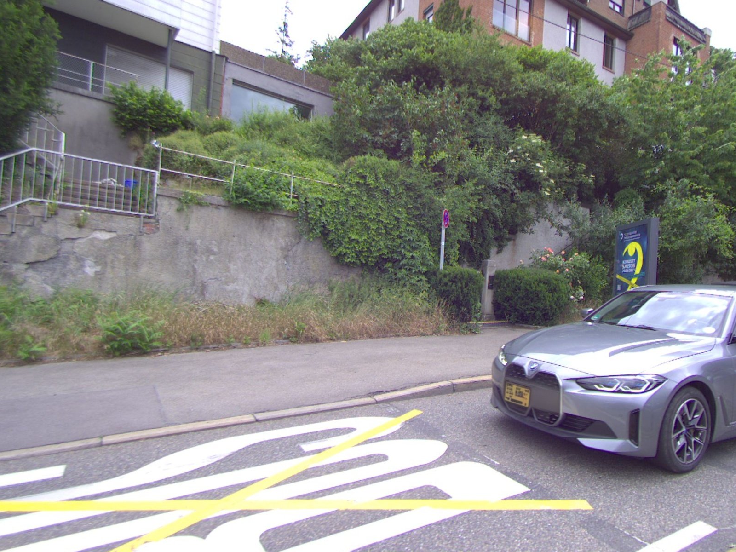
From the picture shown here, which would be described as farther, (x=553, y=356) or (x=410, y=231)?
(x=410, y=231)

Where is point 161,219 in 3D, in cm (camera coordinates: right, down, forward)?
(-395, -104, 902)

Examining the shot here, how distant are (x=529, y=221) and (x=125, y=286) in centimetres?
1208

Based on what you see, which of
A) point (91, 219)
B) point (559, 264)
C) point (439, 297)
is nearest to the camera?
point (91, 219)

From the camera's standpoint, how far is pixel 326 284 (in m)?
10.2

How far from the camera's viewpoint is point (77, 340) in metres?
6.83

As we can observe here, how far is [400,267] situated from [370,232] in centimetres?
109

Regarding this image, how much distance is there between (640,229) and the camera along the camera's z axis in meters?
9.70

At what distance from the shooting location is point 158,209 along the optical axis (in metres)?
8.99

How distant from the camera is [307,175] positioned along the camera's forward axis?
11066mm

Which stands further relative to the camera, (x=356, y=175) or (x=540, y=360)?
(x=356, y=175)

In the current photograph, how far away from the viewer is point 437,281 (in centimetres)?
1012

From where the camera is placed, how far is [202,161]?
11.6 meters

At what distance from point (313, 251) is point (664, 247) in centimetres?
967

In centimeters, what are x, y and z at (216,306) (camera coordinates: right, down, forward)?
(-262, 50, 805)

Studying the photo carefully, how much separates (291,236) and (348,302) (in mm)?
2010

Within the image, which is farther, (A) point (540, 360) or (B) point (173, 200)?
(B) point (173, 200)

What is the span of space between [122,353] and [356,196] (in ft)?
19.5

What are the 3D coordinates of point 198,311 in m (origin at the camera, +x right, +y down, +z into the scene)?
(-2.82, 0.58, 7.80)

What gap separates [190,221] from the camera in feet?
30.4

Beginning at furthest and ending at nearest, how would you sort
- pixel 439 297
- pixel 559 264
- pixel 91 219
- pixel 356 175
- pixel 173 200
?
1. pixel 559 264
2. pixel 356 175
3. pixel 439 297
4. pixel 173 200
5. pixel 91 219

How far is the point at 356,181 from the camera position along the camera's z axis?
11.0 m

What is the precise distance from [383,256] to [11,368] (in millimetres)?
7236
